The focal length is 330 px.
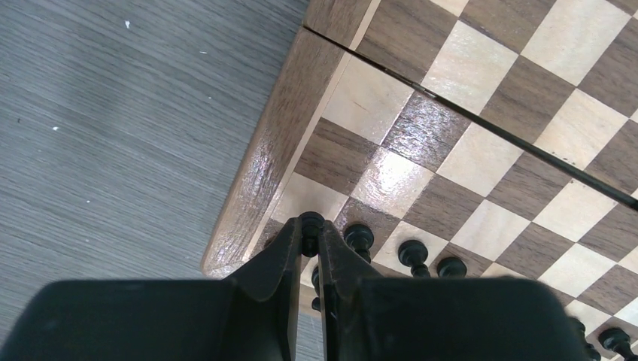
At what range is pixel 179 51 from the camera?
0.158 m

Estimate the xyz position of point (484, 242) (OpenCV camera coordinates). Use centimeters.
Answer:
(9.1, 3.1, 17.4)

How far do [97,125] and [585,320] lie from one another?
308 millimetres

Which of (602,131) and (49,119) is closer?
(602,131)

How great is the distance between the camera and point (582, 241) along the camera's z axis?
172 mm

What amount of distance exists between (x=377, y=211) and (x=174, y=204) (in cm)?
12.0

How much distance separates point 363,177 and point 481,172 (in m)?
0.056

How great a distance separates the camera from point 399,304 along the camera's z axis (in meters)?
0.033

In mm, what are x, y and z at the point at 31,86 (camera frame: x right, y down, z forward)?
(-146, -50, 166)

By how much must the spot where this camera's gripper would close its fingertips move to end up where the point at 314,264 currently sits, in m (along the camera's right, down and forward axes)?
(0.003, 0.026, 0.031)

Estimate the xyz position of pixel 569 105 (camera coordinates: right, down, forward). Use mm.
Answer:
(112, -35, 141)

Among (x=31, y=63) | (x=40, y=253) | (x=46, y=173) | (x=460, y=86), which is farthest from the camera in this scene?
(x=40, y=253)

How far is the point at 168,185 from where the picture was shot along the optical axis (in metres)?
0.190

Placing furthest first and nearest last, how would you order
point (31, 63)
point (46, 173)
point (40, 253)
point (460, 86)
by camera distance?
point (40, 253), point (46, 173), point (31, 63), point (460, 86)

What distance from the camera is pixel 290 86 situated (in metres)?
0.139

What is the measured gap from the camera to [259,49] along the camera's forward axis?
0.517 feet

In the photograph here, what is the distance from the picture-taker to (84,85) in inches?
6.51

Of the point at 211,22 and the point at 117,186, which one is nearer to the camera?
the point at 211,22

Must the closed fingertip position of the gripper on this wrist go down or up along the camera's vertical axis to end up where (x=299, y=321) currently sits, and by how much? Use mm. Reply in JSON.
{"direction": "down", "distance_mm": 82}

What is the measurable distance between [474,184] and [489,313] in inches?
5.56

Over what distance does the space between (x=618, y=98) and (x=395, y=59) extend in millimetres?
99

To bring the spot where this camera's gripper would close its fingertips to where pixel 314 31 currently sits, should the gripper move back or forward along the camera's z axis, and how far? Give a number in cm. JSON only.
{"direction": "back", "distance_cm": 1.8}

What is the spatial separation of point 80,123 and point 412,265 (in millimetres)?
195

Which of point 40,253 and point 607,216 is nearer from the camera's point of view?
point 607,216

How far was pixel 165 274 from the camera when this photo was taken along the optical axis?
219 mm

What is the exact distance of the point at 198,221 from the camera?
0.200m

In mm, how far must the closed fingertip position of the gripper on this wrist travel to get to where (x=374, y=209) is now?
37
